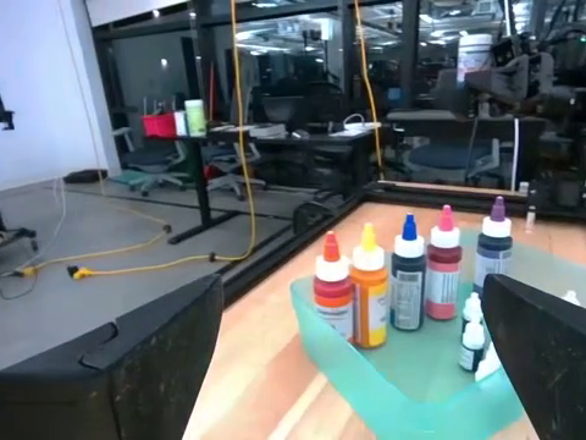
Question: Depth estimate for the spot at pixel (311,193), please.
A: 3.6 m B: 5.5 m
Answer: A: 3.6 m

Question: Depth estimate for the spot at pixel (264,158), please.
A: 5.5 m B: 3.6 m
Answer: B: 3.6 m

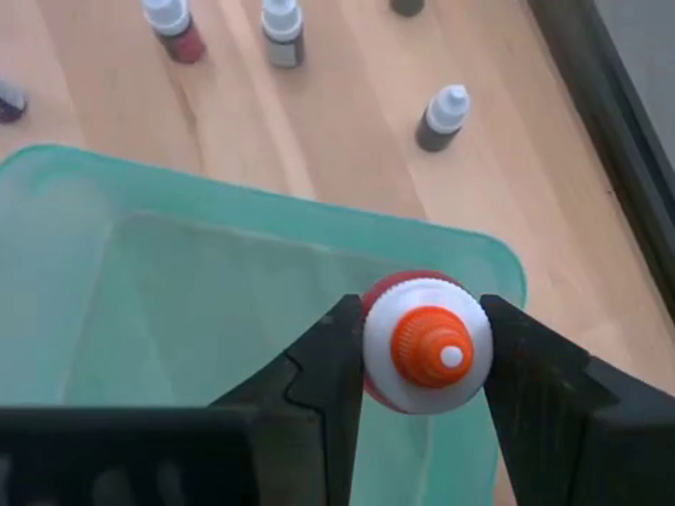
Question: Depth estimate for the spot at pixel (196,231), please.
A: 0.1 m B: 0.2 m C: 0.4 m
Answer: B: 0.2 m

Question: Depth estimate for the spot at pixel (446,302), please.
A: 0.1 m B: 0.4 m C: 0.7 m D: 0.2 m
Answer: A: 0.1 m

